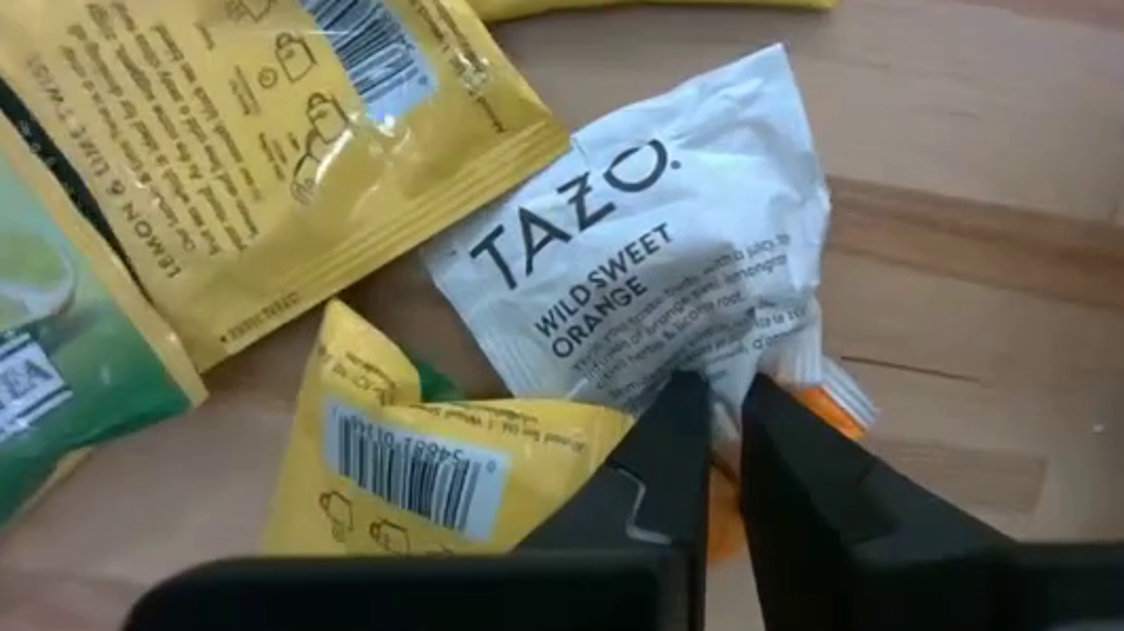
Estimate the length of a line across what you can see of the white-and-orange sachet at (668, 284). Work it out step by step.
Actual span ≈ 5.8 cm
Opposite edges: (475, 341), (824, 239)
Span in pixels = sqrt((824 - 475)^2 + (341 - 239)^2) = 364 px
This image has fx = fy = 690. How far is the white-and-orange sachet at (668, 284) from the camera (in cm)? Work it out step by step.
Distance = focal length * actual span / span in pixels = 690 * 5.8 / 364 = 11.0 cm
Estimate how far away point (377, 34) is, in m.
0.10
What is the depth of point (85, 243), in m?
0.10
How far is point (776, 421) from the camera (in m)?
0.09
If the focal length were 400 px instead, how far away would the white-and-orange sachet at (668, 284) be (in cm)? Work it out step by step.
Distance = focal length * actual span / span in pixels = 400 * 5.8 / 364 = 6.4 cm
